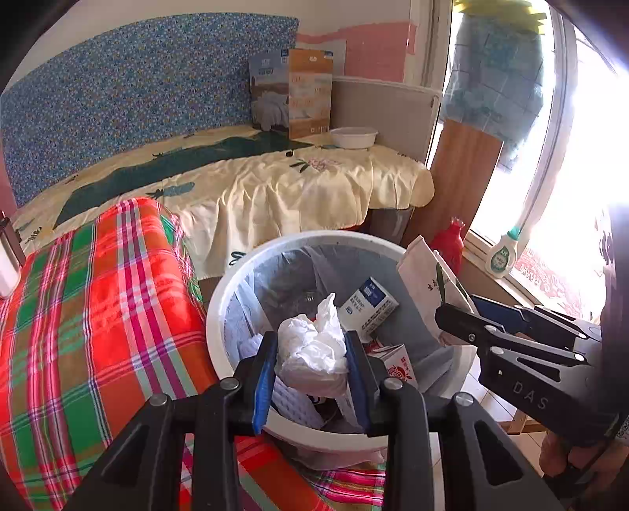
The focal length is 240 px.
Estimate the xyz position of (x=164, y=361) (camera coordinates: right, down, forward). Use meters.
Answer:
(-0.113, 0.066, 0.153)

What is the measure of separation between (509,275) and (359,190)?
816mm

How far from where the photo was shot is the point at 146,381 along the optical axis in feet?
0.450

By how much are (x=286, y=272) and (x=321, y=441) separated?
205 mm

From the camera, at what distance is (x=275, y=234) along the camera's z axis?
0.642 meters

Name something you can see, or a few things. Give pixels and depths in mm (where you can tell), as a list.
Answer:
- crumpled white tissue wad (310, 346): 101 mm
- clear bag (301, 305)

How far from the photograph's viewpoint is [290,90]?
0.910 m

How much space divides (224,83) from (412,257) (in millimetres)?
1504

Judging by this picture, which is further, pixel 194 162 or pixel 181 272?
pixel 194 162

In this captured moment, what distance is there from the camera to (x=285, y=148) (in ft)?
3.041

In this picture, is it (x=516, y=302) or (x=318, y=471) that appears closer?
(x=318, y=471)

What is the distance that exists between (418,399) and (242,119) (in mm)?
1619

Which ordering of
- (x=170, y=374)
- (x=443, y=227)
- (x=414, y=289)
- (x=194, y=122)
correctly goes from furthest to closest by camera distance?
(x=194, y=122) → (x=443, y=227) → (x=414, y=289) → (x=170, y=374)

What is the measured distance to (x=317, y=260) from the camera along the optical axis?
0.301 metres

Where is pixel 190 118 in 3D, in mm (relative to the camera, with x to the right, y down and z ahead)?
(-697, -901, 1047)

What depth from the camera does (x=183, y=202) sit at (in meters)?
0.508

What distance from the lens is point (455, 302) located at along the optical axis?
148 mm

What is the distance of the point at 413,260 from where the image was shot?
0.178 meters
